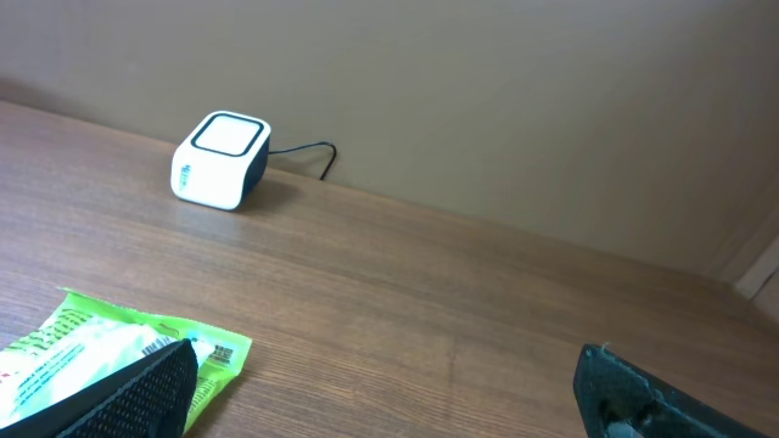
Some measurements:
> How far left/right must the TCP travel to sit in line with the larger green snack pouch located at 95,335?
left: 187 mm
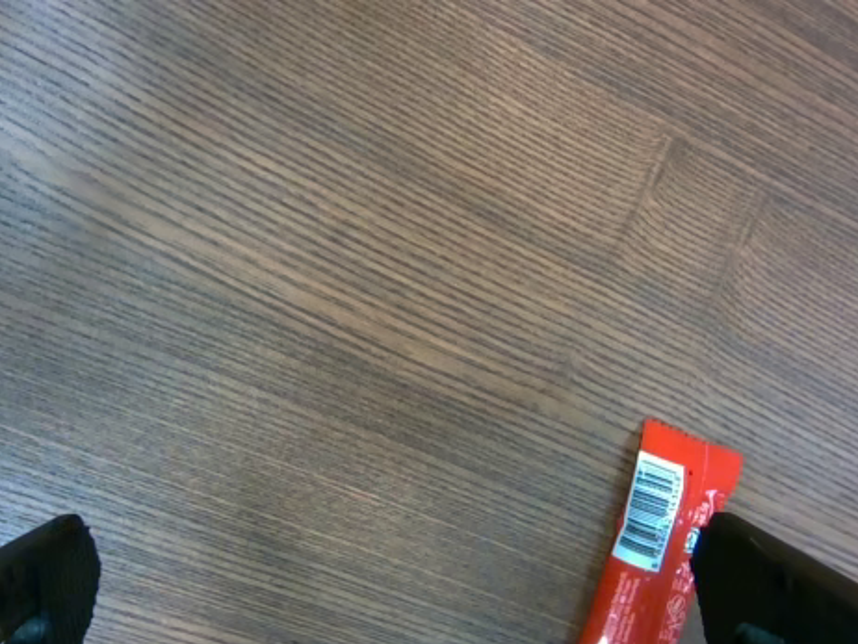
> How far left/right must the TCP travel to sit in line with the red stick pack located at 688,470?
right: 88 mm
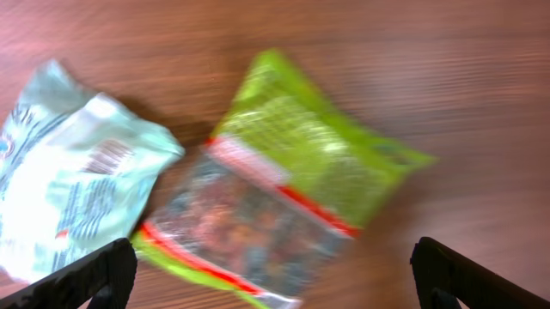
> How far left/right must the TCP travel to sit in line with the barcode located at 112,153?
left: 85 mm
